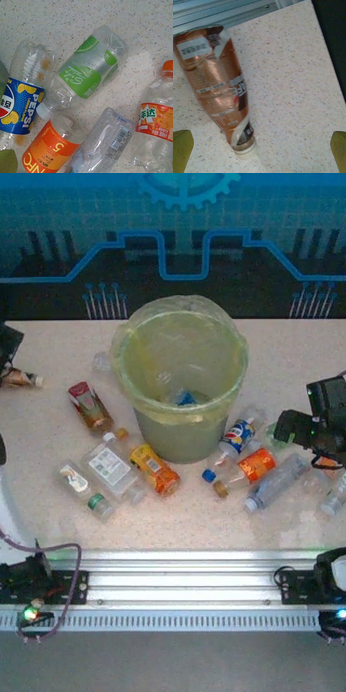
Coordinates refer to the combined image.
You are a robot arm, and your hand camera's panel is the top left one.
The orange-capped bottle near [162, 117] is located 13.5 cm from the end effector's fingertips.
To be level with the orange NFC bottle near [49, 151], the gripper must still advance 8.7 cm.
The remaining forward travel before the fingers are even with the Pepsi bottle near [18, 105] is 13.2 cm.
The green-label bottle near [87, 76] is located 13.6 cm from the end effector's fingertips.
